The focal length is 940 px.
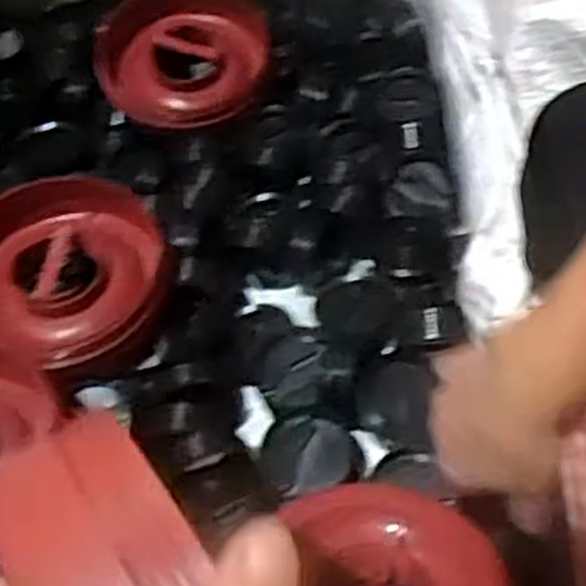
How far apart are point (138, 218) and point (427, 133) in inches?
10.82

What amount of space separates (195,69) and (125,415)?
355 millimetres

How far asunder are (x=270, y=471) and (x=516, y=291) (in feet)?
0.772

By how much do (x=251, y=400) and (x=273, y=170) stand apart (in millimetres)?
226

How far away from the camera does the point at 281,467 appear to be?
2.243ft

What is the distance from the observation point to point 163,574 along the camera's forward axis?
268 millimetres

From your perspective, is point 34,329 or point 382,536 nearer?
point 382,536

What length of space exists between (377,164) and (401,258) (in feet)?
0.353

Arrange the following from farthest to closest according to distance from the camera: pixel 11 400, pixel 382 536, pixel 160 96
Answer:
pixel 160 96 > pixel 11 400 > pixel 382 536

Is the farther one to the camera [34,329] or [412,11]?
[412,11]

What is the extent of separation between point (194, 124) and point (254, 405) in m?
0.282

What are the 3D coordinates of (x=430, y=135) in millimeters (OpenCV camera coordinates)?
(126, -144, 844)

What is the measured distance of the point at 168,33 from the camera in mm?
875

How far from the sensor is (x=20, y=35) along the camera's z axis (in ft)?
3.075

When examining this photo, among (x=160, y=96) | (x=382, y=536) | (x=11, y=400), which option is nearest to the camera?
(x=382, y=536)

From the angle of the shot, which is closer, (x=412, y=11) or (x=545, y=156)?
(x=545, y=156)

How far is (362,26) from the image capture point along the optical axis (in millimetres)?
915

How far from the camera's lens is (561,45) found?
63.3 centimetres

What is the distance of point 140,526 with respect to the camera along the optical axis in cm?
27.8

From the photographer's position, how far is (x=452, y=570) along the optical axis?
543 millimetres

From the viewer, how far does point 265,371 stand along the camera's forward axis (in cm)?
74.7

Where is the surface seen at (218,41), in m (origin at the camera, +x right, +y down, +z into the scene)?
(-0.073, -0.243, 0.894)

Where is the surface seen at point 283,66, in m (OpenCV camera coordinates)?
(-0.010, -0.231, 0.940)
